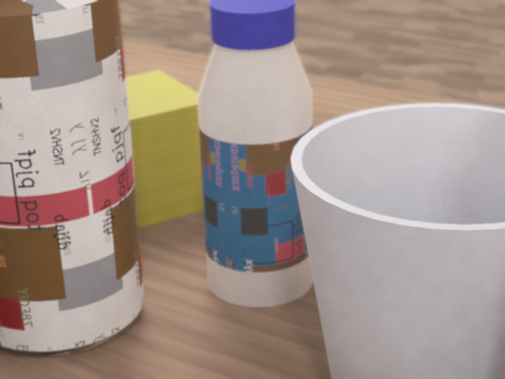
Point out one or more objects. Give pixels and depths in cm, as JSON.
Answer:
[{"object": "bottle", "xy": [253, 154], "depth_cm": 36.9}]

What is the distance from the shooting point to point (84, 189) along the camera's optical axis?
34.3 cm

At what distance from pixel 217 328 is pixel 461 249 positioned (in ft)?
0.456

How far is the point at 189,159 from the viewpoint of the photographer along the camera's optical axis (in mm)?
459

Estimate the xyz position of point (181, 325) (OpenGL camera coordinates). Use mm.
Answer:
(-26, -50, -385)

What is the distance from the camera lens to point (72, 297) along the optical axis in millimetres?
355

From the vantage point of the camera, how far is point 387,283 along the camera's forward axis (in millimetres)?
280

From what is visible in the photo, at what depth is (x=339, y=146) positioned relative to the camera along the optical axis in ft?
1.094

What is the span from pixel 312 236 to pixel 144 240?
163 mm

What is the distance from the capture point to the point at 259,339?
1.232 ft

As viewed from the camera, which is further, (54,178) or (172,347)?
(172,347)

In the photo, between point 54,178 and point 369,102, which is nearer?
point 54,178

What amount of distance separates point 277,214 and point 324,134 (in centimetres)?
6.1

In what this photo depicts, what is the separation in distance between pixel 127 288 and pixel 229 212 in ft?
0.151

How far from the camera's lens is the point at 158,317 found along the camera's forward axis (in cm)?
39.1

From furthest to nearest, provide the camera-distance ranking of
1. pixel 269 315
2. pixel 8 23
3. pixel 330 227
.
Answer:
pixel 269 315, pixel 8 23, pixel 330 227

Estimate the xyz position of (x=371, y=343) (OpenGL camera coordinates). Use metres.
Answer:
(0.034, -0.043, -0.295)

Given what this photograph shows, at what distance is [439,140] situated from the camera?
13.56 inches
